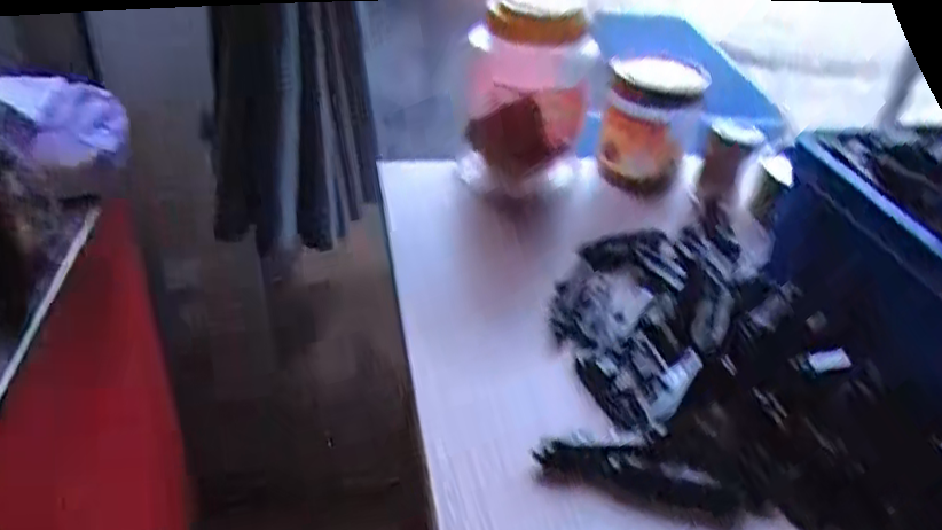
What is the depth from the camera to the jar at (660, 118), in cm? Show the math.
Edges: (652, 56), (652, 195)
Real span across the view ≈ 13.4 cm
Span in pixels = 195 - 56 = 139 px
Focal length ≈ 750 px
Depth = focal length * real span / span in pixels = 750 * 13.4 / 139 = 72.3 cm
